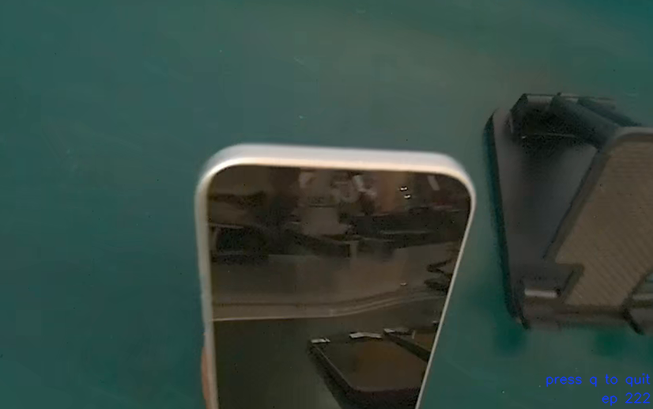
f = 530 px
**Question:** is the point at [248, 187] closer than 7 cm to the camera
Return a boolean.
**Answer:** False

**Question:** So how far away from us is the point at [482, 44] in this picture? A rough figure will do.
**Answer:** 31 cm

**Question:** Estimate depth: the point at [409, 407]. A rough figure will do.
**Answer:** 17 cm

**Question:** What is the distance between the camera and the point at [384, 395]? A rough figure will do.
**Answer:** 16 cm

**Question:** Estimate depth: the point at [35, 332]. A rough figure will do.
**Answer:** 24 cm

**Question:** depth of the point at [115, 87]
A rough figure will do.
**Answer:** 28 cm

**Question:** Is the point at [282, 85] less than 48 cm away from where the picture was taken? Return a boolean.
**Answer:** True

